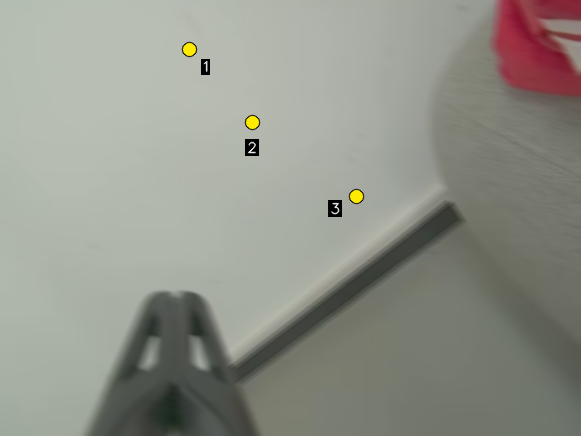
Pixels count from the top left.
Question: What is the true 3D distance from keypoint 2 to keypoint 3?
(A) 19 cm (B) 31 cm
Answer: (A) 19 cm

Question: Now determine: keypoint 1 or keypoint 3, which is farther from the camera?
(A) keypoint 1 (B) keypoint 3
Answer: (B) keypoint 3

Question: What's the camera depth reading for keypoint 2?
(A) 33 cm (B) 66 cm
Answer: (B) 66 cm

